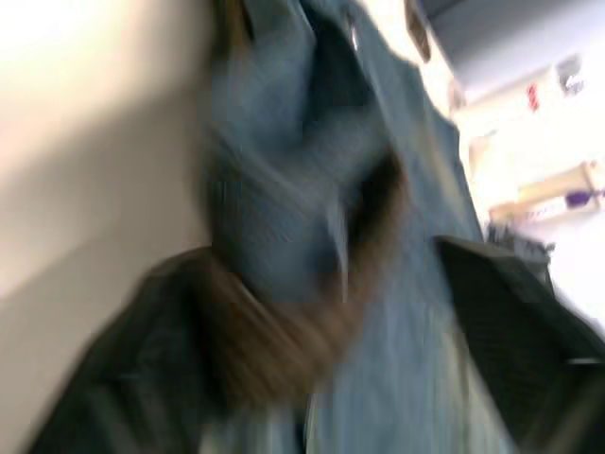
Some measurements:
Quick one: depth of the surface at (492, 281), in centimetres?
7.5 centimetres.
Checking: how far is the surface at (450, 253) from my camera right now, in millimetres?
88 millimetres.
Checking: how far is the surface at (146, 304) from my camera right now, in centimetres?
6.7 centimetres.
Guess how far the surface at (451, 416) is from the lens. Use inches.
7.4 inches.
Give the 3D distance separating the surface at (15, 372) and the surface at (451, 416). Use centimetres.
18.9 centimetres.
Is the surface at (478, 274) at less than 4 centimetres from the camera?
No.
